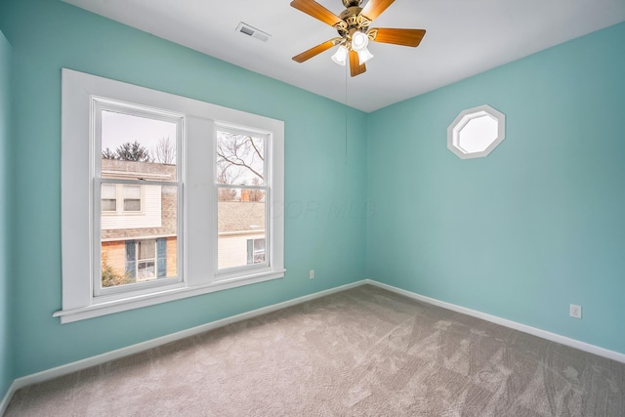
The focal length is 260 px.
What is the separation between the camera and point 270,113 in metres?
3.10

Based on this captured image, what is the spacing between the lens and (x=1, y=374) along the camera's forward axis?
64.3 inches

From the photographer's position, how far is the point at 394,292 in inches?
151

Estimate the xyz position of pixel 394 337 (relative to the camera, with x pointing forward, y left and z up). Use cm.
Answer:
(254, -80, -126)

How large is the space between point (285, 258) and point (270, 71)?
7.27 ft

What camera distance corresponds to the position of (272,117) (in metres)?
3.12

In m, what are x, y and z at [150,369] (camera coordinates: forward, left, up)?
(2.04, 1.27, -1.26)

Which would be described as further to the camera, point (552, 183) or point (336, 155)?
point (336, 155)

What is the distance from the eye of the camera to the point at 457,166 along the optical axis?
3.19 meters

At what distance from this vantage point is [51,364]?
6.36 ft

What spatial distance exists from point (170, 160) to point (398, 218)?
303 centimetres

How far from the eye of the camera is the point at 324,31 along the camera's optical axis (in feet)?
7.43

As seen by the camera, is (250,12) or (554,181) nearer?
(250,12)

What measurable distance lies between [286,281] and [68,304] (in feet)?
6.64

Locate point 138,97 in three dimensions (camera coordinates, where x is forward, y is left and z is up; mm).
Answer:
(2238, 1505, 961)

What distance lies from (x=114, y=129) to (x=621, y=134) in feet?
14.0

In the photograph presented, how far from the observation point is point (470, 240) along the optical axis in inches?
122

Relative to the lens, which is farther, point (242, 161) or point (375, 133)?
point (375, 133)

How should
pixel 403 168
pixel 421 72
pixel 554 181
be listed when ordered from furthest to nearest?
pixel 403 168
pixel 421 72
pixel 554 181

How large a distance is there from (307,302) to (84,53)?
3.31 m

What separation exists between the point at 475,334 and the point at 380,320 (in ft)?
3.02

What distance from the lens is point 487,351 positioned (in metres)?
2.30

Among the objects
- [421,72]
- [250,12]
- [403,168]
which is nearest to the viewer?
[250,12]
